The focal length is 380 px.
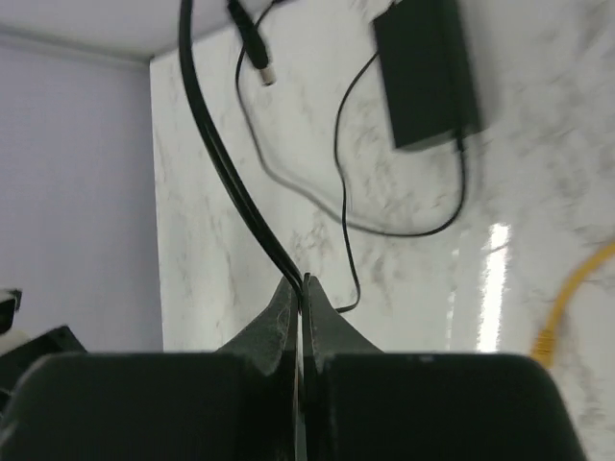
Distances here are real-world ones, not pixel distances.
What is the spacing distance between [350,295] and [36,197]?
56.7 centimetres

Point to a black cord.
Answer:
(225, 163)

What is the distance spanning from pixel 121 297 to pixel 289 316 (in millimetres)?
754

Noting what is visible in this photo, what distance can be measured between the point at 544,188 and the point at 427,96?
10.1 cm

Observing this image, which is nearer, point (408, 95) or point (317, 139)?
point (408, 95)

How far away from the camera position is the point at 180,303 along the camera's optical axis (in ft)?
2.232

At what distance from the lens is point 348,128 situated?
1.188 feet

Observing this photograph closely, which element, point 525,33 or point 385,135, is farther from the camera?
point 385,135

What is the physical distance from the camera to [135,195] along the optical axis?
73.6 cm

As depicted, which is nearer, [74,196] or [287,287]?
[287,287]

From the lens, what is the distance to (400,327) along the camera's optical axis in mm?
345

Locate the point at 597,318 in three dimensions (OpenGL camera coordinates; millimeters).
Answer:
(185, -55, -236)

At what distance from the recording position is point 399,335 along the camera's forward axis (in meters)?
0.346

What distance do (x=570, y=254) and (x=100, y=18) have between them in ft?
1.972

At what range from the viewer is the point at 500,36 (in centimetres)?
25.8

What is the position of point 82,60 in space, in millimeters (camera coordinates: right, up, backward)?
(-383, 293, -636)

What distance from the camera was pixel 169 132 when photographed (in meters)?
0.637

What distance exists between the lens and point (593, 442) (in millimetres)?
245
